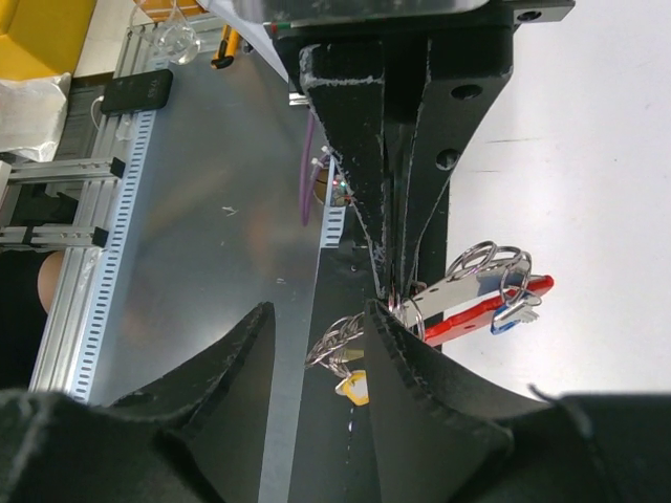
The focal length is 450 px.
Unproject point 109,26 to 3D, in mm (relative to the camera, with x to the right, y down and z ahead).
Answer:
(-1110, -1105, 2182)

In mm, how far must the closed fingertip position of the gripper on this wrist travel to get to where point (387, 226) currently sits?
47

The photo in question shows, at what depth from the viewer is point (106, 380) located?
0.653 metres

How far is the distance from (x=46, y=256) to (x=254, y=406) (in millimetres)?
921

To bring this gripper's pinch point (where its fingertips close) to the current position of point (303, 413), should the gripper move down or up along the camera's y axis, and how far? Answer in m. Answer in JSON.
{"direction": "down", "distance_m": 0.178}

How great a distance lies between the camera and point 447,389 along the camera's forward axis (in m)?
0.079

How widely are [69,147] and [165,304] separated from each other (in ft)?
5.868

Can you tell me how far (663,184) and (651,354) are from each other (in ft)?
0.612

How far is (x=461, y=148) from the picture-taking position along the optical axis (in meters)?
0.146

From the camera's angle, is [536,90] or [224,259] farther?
[224,259]

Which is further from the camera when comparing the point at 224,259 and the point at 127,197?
the point at 127,197

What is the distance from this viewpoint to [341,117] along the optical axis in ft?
0.433

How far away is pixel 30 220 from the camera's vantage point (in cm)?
79.7

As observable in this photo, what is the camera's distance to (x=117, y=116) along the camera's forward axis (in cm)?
80.5

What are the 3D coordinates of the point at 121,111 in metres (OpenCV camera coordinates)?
(-0.383, -0.250, 0.794)

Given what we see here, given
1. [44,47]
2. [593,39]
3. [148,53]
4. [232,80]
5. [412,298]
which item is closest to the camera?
[412,298]

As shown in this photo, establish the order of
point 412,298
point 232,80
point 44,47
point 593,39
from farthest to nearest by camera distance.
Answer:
point 44,47 > point 232,80 > point 593,39 > point 412,298

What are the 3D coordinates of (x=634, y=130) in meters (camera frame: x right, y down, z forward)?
(0.345, -0.140, 0.528)

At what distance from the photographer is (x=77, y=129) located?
206.3 centimetres

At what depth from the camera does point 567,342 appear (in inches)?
19.09

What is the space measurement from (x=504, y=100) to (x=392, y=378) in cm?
58.0

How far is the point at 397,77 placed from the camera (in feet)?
0.423

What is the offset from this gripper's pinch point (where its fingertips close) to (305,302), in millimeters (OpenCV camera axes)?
(-34, 47, 440)

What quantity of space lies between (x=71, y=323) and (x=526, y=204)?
2.255ft

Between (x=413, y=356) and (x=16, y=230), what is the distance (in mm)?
896

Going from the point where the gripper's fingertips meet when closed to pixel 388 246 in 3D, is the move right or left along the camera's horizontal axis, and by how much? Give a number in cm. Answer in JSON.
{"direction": "right", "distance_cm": 2.7}

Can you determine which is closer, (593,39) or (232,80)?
(593,39)
